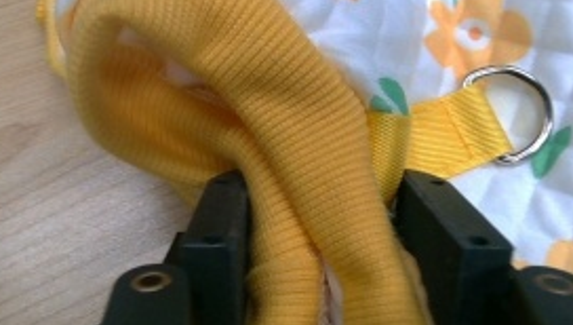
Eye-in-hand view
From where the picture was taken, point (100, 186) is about 11.2 cm away.
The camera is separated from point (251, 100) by 7.5 cm.
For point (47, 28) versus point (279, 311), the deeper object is point (47, 28).
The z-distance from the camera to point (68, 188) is 11.1 cm.
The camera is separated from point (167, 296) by 6.1 cm.
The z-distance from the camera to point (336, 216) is 7.7 cm.
